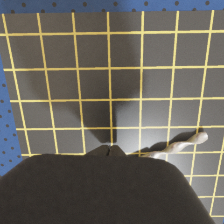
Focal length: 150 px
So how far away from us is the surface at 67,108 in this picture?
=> about 14 centimetres
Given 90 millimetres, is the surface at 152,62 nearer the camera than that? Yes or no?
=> no
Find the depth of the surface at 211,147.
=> about 14 centimetres
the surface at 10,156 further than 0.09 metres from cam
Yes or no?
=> yes
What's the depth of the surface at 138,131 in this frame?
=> about 14 centimetres
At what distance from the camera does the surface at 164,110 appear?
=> about 14 centimetres
